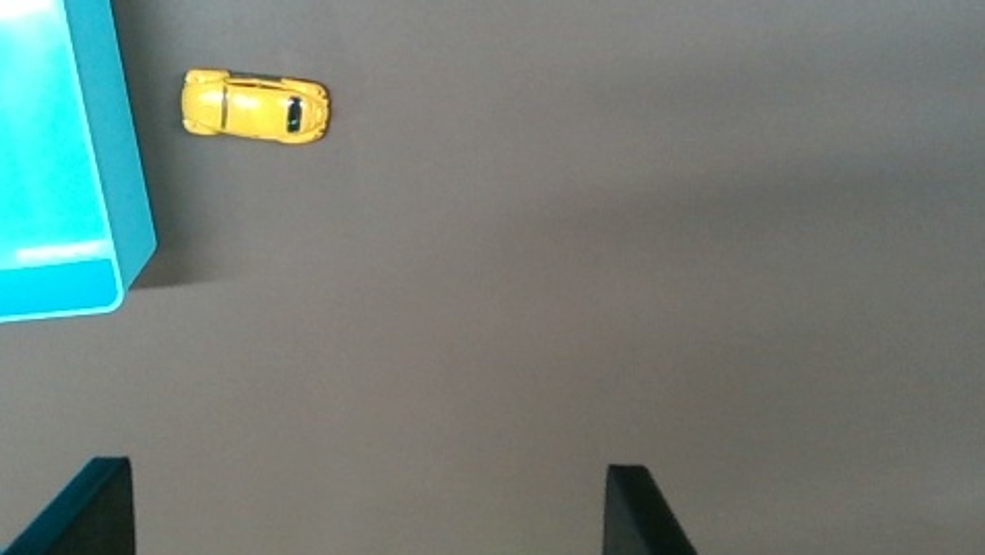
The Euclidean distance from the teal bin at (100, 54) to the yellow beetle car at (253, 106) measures 4 inches.
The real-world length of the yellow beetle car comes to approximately 4 inches.
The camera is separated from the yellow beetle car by 22 inches.
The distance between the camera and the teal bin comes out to 21 inches.
